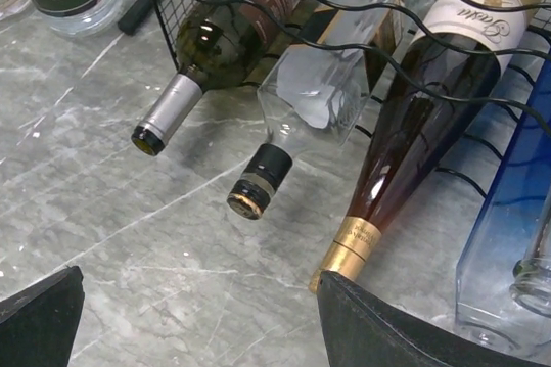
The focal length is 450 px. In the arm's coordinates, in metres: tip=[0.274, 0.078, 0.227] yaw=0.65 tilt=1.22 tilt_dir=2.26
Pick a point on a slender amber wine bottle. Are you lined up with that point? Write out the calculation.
Slender amber wine bottle: at (424, 122)
Where the gripper would land if lowered straight down: (243, 342)
Error right in the image ≈ 0.145 m
Error up in the image ≈ 0.152 m
Image right, in the arm's axes = (cos(yaw), sin(yaw)) = (cos(0.65), sin(0.65)) = (0.796, 0.605)
Image up, in the arm's axes = (-sin(yaw), cos(yaw)) = (-0.605, 0.796)
Move = error right · image right + error up · image up = 0.145 · (0.796, 0.605) + 0.152 · (-0.605, 0.796) = (0.023, 0.209) m
Goal = tip + move = (0.274, 0.078) + (0.023, 0.209) = (0.297, 0.287) m
Length of the move = √(0.023² + 0.209²) = 0.210 m
Lined up (within 0.02 m)? 0.210 ≥ 0.02, so no
